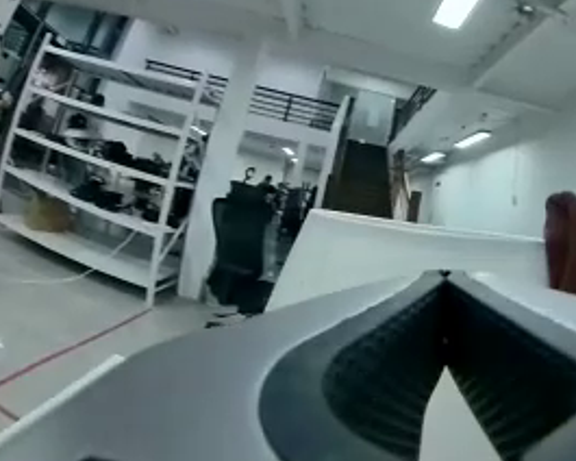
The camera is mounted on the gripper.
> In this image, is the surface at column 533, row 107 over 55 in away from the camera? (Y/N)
Y
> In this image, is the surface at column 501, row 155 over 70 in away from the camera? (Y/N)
Y
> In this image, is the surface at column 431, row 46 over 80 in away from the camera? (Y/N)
Y
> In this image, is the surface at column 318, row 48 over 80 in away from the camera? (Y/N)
Y
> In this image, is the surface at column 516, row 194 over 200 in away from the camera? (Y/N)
N
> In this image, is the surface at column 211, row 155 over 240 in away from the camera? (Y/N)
N
